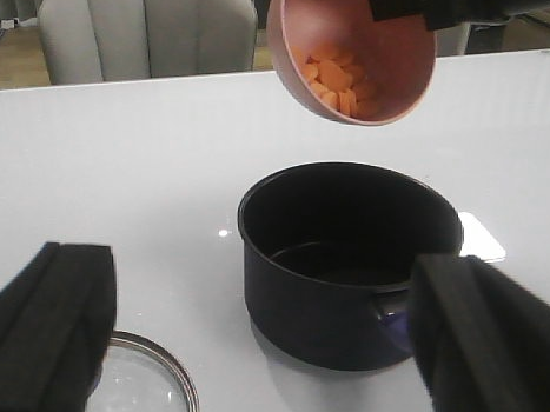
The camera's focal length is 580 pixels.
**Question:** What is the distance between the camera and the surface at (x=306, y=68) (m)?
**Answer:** approximately 0.420 metres

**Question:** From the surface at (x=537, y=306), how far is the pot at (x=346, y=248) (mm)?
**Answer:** approximately 463 millimetres

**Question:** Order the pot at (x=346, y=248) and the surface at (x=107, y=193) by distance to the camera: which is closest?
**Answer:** the pot at (x=346, y=248)

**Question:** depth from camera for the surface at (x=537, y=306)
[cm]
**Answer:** approximately 8.7 centimetres

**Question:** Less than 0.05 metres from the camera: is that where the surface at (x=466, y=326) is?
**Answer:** no

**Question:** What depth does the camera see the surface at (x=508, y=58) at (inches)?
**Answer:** approximately 41.0 inches

